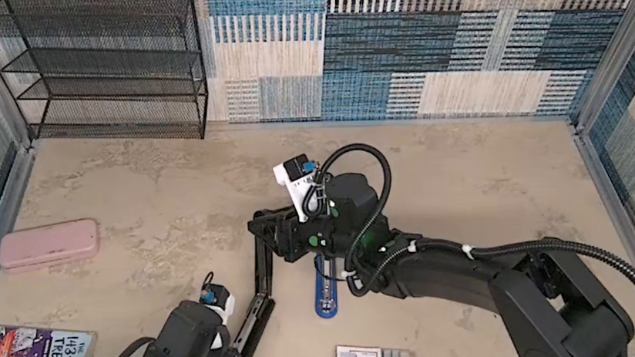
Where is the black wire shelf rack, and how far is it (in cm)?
(90, 52), 113.3 cm
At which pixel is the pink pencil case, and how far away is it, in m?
(75, 239), 1.030 m
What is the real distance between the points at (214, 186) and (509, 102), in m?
0.660
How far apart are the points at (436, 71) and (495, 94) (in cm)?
15.3
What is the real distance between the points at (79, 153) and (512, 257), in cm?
90.1
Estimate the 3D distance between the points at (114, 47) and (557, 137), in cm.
93.2
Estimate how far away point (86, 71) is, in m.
1.169
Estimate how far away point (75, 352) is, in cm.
89.6
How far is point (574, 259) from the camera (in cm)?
56.7
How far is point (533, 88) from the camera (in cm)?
124.0
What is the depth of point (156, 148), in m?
1.206
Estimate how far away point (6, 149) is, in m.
1.216
